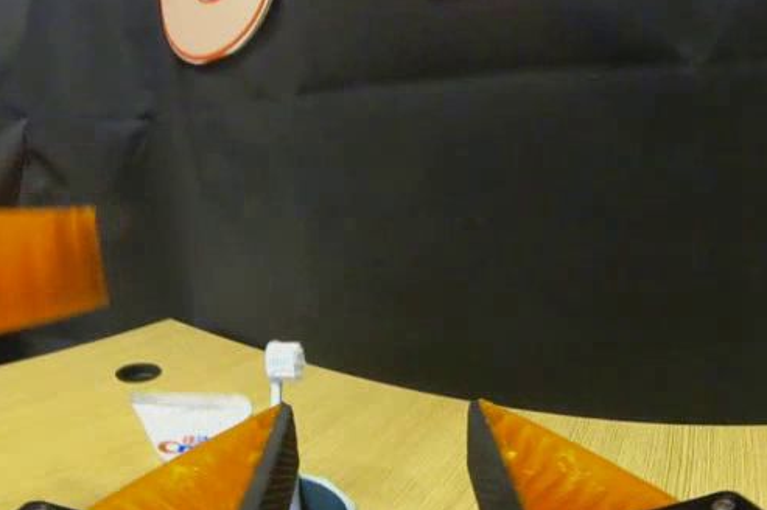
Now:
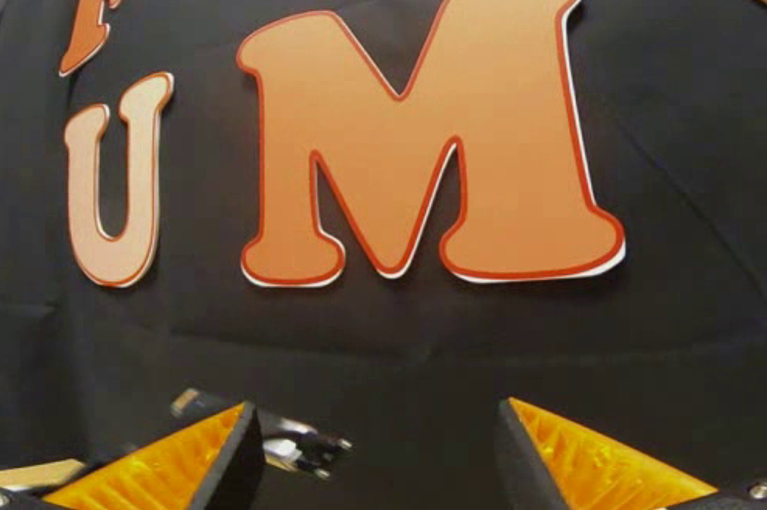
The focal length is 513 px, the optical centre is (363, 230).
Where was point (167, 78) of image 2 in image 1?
out of view
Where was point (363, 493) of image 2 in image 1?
[605, 285]
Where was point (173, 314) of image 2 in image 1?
[302, 64]
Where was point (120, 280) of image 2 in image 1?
[228, 43]
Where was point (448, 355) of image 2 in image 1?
[733, 48]
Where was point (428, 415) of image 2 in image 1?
[711, 143]
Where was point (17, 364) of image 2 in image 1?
[104, 196]
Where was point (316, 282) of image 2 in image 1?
out of view
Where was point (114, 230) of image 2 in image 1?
out of view
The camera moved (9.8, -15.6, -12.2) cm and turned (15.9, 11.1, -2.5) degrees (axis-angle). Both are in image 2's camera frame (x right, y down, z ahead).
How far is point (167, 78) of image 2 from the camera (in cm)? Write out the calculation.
Same point in image 1: out of view, so can't triangulate
Estimated depth ~ 56.4 cm
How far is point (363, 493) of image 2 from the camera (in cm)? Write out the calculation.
Same point in image 1: (605, 285)
Lens distortion: too large to triangulate
Estimated depth ~ 44.0 cm
